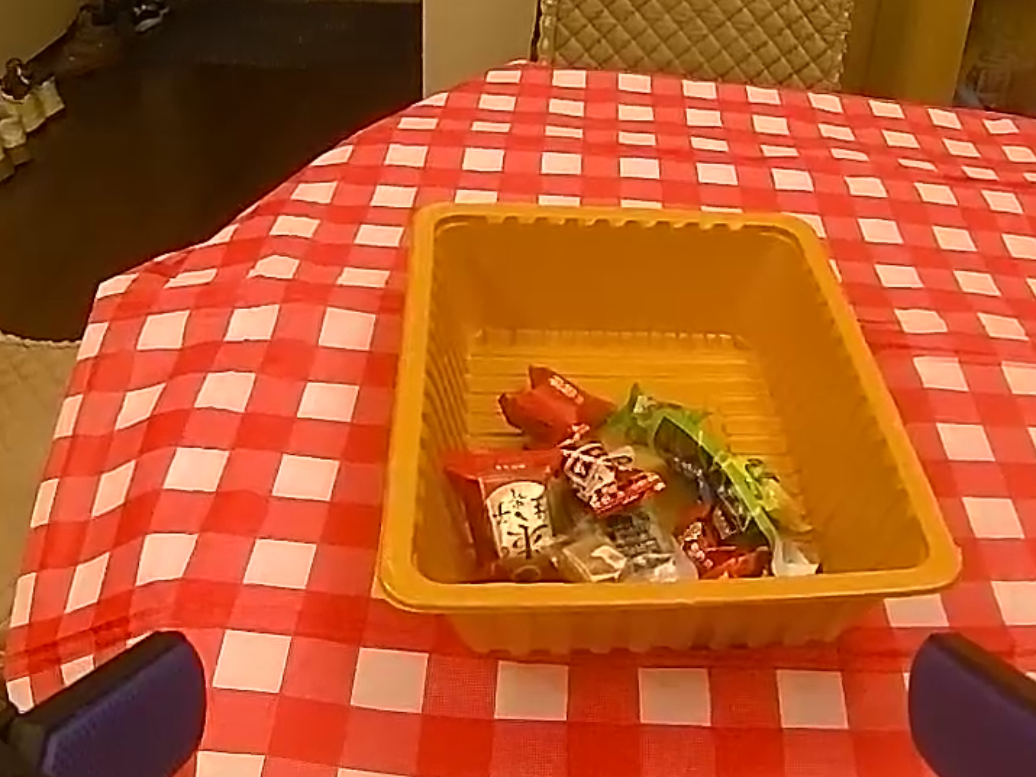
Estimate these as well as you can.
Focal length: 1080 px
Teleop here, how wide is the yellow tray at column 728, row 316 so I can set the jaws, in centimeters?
21.7
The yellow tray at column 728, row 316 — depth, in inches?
23.7
